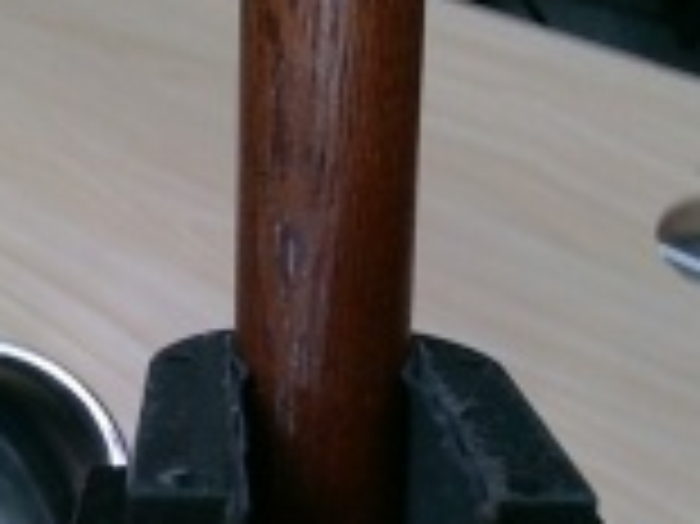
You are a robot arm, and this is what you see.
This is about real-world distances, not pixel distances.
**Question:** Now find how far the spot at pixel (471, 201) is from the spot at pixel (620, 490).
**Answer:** Best guess: 4.9 inches.

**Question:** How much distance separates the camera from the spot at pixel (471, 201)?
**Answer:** The camera is 14.6 inches from the spot at pixel (471, 201).

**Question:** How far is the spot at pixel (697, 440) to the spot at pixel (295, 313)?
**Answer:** Around 9.5 inches, point to point.

